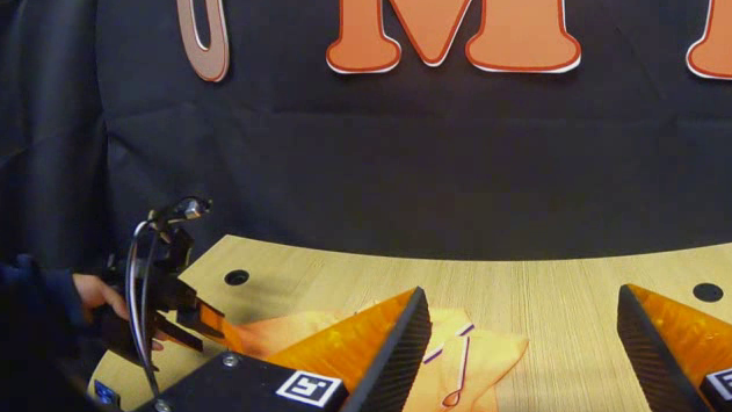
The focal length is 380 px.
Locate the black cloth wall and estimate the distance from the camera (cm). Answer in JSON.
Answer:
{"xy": [522, 174], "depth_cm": 50.4}

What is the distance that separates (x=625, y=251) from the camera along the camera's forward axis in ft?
1.737

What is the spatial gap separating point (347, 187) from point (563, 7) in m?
0.452

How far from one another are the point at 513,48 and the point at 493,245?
0.368 m

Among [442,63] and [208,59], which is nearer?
[442,63]

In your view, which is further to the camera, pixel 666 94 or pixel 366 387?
pixel 666 94

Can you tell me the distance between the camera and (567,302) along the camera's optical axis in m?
0.493

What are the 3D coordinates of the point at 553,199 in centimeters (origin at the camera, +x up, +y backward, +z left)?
(0.6, -51.2, -27.9)

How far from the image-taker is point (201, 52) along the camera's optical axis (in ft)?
1.962

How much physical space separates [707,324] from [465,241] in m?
0.542

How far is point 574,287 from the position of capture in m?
0.516

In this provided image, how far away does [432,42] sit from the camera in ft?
1.419

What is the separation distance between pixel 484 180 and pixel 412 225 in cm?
16.1

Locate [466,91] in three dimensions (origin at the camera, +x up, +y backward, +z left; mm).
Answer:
(171, -457, -129)

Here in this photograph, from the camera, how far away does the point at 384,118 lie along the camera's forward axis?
0.528 m

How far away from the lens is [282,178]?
0.678 metres

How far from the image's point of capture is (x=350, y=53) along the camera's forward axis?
0.484m

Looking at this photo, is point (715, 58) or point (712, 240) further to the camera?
point (712, 240)
